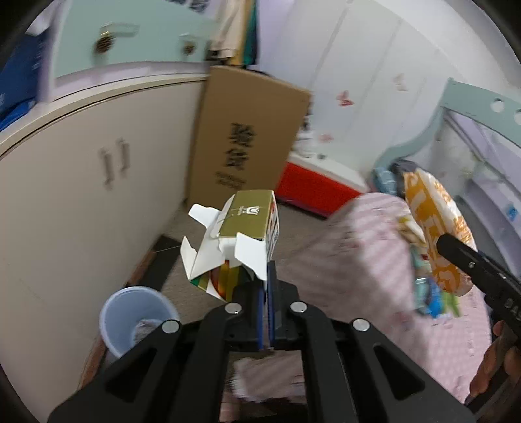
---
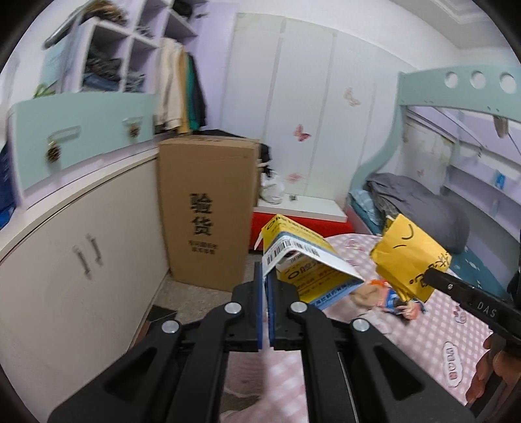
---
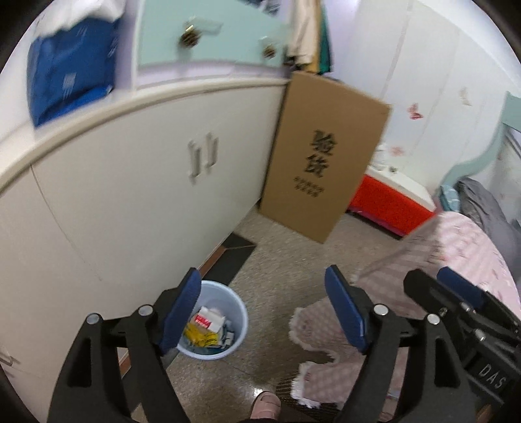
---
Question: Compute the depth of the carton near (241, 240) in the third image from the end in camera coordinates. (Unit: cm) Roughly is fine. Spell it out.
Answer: Ten centimetres

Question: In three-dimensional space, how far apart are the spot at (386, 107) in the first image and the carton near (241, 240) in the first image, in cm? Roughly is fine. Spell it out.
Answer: One hundred sixty-four centimetres

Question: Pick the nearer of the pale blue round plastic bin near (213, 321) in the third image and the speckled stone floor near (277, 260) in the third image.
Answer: The pale blue round plastic bin

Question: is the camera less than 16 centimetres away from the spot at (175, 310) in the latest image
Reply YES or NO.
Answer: YES

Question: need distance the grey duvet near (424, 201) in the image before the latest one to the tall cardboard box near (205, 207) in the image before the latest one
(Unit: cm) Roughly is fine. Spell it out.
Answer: One hundred thirty-four centimetres

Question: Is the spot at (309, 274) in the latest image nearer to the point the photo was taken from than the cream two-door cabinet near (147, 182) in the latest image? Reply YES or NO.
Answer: NO

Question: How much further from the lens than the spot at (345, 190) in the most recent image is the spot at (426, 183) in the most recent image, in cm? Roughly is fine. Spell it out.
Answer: Thirty-one centimetres

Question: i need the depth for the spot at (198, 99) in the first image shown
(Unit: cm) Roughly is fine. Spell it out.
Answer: Seventy-four centimetres

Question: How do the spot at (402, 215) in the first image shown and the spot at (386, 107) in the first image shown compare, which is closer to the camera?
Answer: The spot at (402, 215) in the first image shown

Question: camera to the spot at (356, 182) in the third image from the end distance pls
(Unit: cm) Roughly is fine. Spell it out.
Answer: One hundred thirty centimetres

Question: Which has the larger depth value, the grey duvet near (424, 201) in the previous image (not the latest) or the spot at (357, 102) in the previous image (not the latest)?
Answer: The spot at (357, 102) in the previous image (not the latest)

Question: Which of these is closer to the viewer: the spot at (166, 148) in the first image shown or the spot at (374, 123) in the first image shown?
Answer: The spot at (166, 148) in the first image shown

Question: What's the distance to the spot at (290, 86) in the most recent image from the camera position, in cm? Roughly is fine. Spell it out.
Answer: Seventy centimetres

